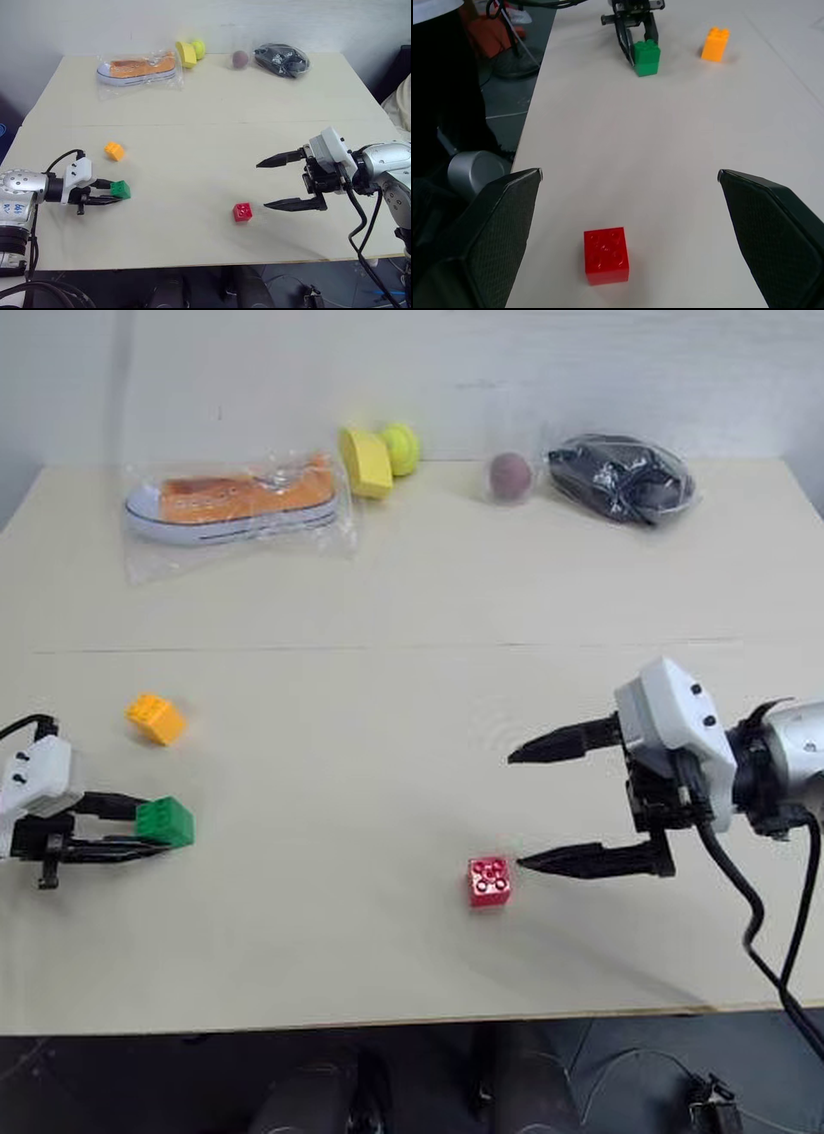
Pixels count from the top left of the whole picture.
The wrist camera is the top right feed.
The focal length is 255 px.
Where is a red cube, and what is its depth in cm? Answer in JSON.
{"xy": [606, 255], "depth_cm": 16.8}
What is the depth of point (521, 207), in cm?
8.2
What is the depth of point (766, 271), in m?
0.070
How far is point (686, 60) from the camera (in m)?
0.397
